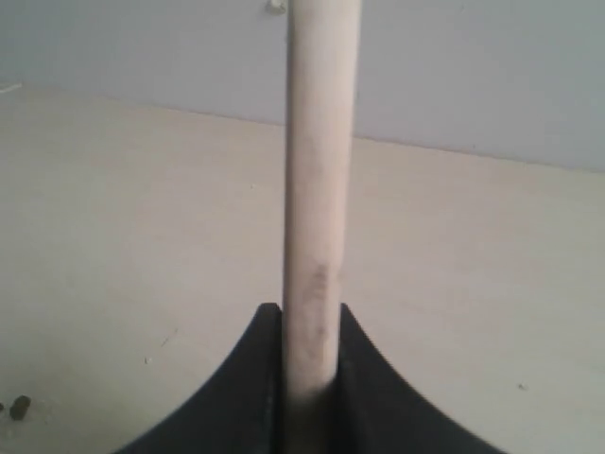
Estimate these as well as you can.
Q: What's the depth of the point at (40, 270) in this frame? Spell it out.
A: fourteen inches
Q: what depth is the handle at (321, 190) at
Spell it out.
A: three inches
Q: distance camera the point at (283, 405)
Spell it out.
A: four inches
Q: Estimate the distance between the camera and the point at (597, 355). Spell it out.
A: nine inches
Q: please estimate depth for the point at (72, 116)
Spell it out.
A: twenty-four inches
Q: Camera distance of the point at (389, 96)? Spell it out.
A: seventeen inches
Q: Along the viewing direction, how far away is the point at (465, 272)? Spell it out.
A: twelve inches
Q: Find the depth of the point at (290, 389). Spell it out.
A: three inches
